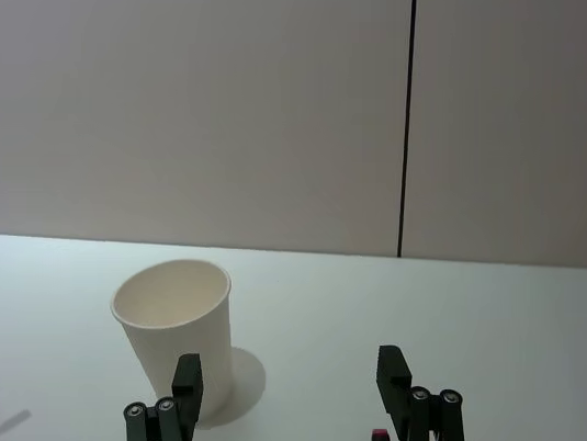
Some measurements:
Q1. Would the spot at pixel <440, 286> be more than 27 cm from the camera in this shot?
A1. Yes.

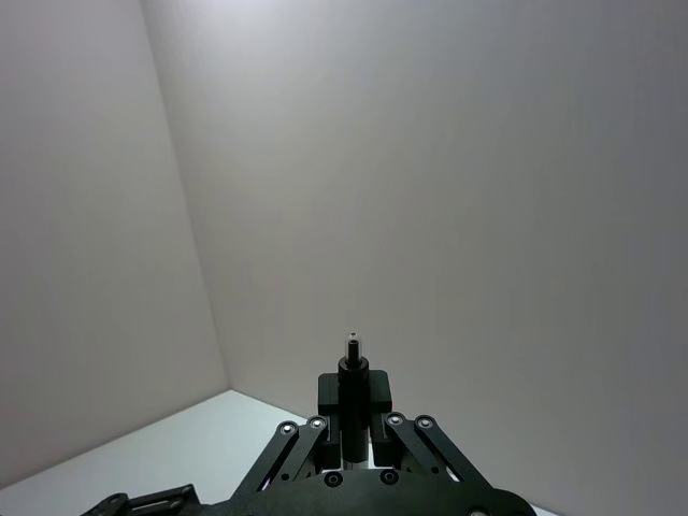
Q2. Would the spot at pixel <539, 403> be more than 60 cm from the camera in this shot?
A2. No.

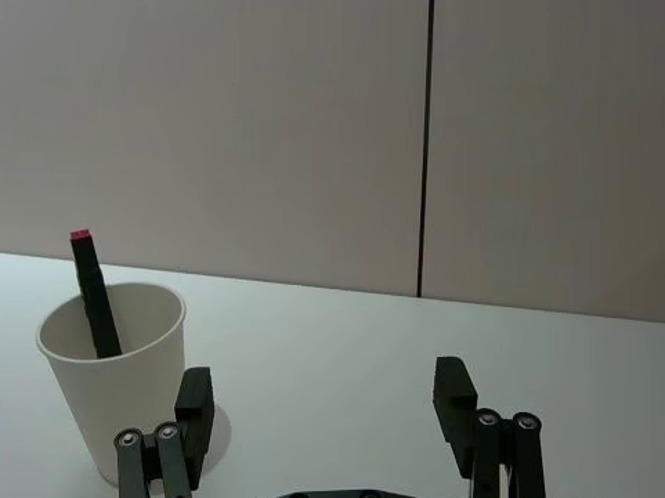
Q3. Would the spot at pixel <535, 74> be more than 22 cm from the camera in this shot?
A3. Yes.

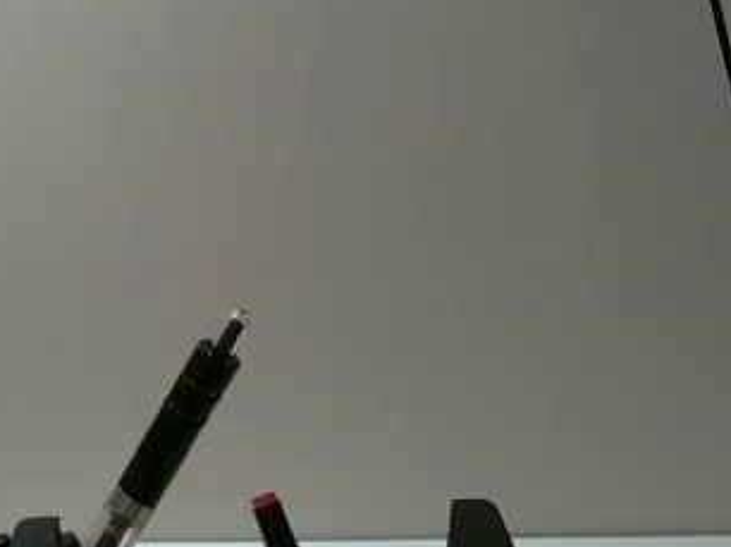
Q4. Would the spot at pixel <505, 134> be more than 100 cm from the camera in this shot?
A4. No.

